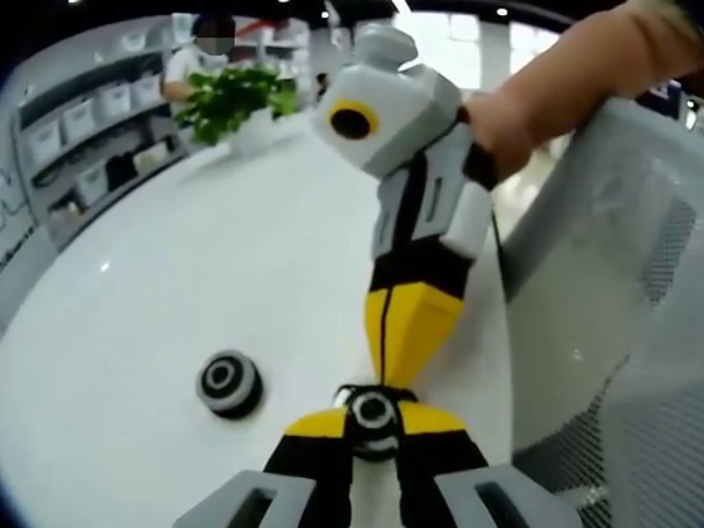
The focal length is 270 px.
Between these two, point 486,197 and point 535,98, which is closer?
point 486,197

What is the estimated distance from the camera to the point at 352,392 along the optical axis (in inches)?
5.05

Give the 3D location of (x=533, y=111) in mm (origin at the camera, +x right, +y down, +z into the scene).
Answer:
(130, -117, 141)

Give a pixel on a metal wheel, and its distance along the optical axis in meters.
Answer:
(372, 407), 0.120 meters

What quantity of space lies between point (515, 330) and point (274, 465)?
0.746ft

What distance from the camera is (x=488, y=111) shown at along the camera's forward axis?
146 millimetres

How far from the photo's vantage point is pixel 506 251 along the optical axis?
0.229 meters

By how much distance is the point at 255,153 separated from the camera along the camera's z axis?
700 mm

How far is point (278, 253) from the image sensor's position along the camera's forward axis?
0.879 ft

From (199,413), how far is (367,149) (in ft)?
0.650

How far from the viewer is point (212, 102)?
0.551 meters

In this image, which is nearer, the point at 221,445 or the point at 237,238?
the point at 221,445

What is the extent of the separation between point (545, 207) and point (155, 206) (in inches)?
29.06

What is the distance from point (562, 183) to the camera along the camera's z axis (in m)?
0.171

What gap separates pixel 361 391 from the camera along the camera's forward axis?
0.126 meters

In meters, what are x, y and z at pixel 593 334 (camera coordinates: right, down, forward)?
(0.177, 0.048, 0.132)

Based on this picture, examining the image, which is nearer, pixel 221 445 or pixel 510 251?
pixel 221 445

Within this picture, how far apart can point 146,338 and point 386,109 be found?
0.267 m
